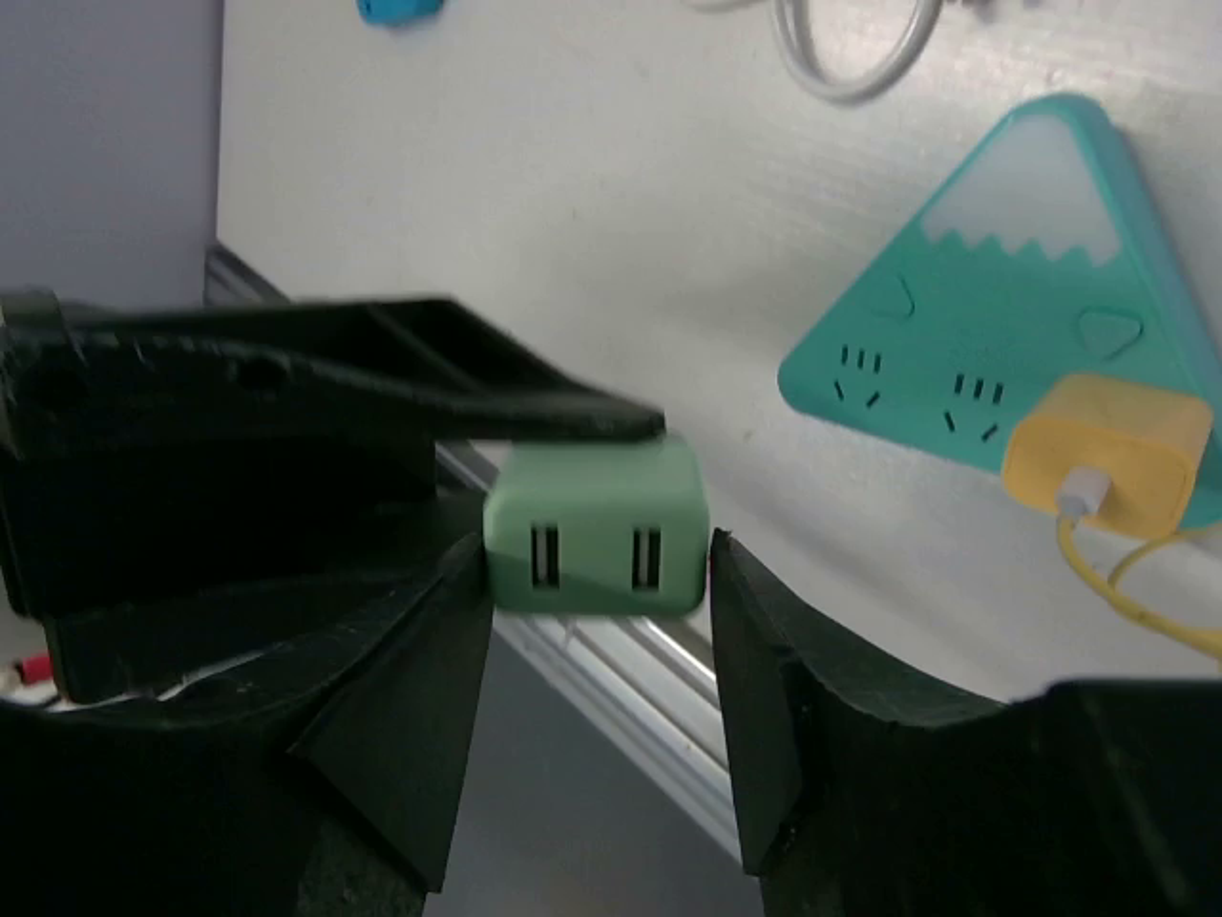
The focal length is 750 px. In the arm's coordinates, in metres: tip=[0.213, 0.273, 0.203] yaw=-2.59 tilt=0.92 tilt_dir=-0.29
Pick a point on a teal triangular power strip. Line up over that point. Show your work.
Teal triangular power strip: at (1033, 276)
Where the gripper would land: (914, 426)
Offset right in the image ≈ 0.036 m
Offset up in the image ≈ 0.052 m
Image right, in the arm's axes = (cos(yaw), sin(yaw)) = (cos(-2.59), sin(-2.59)) = (-0.852, -0.524)
Image up, in the arm's axes = (-sin(yaw), cos(yaw)) = (0.524, -0.852)
Move = offset right · image right + offset up · image up = 0.036 · (-0.852, -0.524) + 0.052 · (0.524, -0.852) = (-0.003, -0.063) m
New position = tip + move = (0.213, 0.273) + (-0.003, -0.063) = (0.210, 0.210) m
Length of the move = √((-0.003)² + (-0.063)²) = 0.063 m
Lined up to begin with (within 0.02 m)? 0.063 ≥ 0.02, so no
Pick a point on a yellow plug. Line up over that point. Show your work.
Yellow plug: at (1142, 434)
Where the gripper would land: (914, 426)
Offset right in the image ≈ 0.073 m
Offset up in the image ≈ 0.013 m
Image right, in the arm's axes = (cos(yaw), sin(yaw)) = (cos(-2.59), sin(-2.59)) = (-0.852, -0.524)
Image up, in the arm's axes = (-sin(yaw), cos(yaw)) = (0.524, -0.852)
Move = offset right · image right + offset up · image up = 0.073 · (-0.852, -0.524) + 0.013 · (0.524, -0.852) = (-0.055, -0.049) m
New position = tip + move = (0.213, 0.273) + (-0.055, -0.049) = (0.158, 0.224) m
Length of the move = √((-0.055)² + (-0.049)²) = 0.074 m
Lined up to begin with (within 0.02 m)? 0.074 ≥ 0.02, so no
